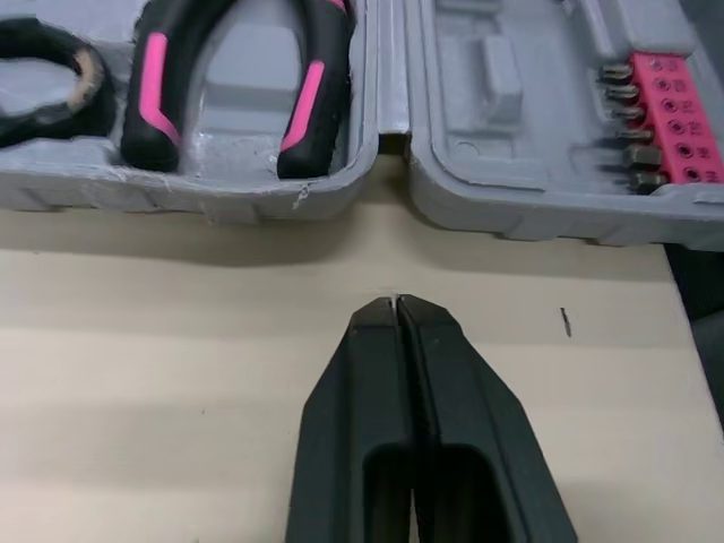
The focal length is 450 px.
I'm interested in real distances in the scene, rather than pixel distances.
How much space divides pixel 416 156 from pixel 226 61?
0.219 ft

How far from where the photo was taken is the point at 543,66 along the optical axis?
0.133m

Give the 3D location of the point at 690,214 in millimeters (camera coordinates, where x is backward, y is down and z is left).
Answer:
(-104, -14, -79)

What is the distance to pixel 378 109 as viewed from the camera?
111 millimetres

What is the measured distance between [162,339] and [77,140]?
0.170ft

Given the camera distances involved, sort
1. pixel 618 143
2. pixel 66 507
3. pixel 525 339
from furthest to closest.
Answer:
pixel 618 143 > pixel 525 339 > pixel 66 507

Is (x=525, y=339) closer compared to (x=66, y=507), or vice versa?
(x=66, y=507)

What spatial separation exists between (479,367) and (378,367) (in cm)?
1.6

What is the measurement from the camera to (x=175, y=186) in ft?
0.307

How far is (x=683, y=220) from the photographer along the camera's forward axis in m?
0.105

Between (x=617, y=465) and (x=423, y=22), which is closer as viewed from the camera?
(x=617, y=465)

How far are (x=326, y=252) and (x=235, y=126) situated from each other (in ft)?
0.146

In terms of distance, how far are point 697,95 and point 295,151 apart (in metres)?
0.116

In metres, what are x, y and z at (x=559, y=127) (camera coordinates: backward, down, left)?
(-0.125, -0.041, -0.057)

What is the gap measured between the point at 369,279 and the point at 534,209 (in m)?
0.042

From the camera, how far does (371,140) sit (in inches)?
4.14

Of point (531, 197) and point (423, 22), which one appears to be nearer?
point (531, 197)

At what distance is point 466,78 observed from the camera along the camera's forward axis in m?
0.128

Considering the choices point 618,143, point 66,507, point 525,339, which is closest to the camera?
point 66,507

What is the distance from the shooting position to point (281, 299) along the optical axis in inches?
4.22

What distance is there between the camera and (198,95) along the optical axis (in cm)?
12.3

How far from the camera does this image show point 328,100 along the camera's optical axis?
110 mm

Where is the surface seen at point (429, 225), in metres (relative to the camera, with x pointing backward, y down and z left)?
(-0.118, -0.012, -0.018)
